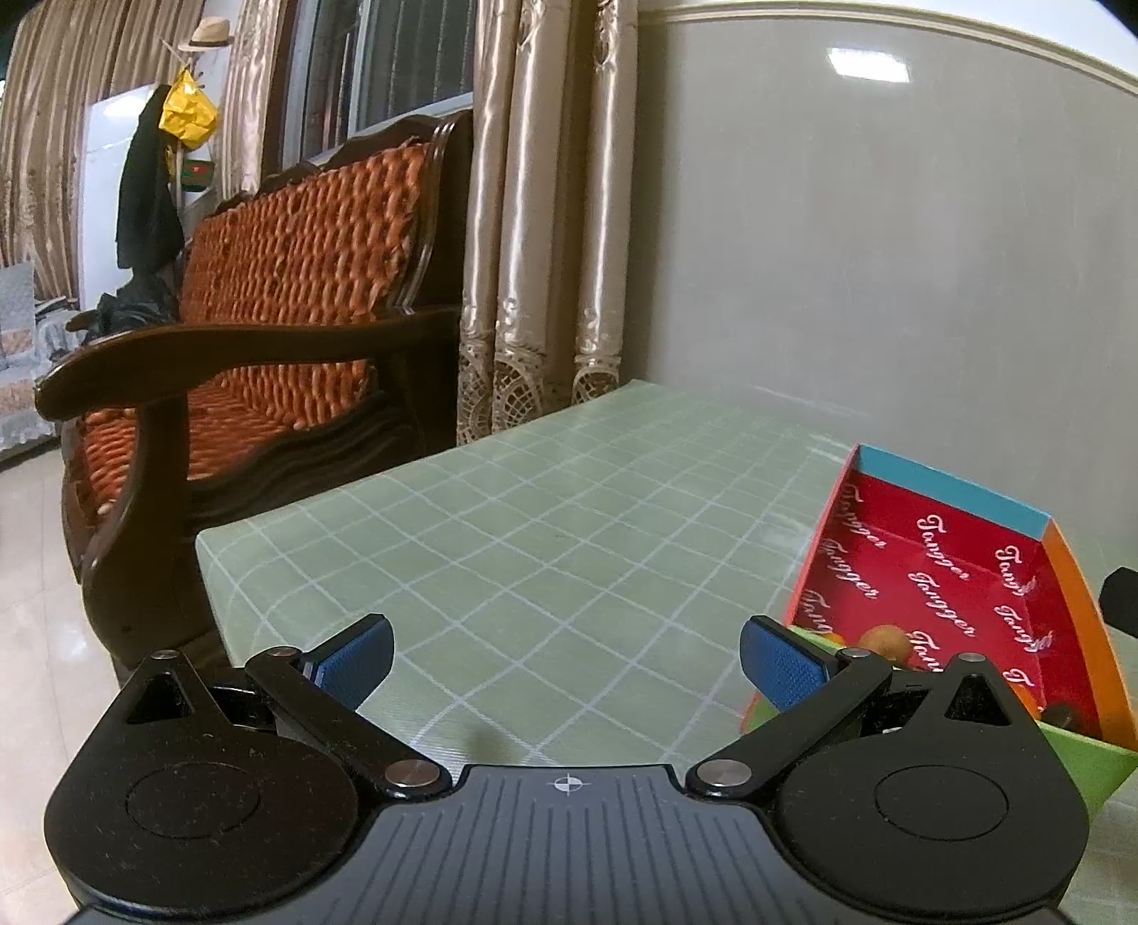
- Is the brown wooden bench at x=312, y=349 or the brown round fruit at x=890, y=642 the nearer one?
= brown round fruit
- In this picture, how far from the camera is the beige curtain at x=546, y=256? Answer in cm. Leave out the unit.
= 60.8
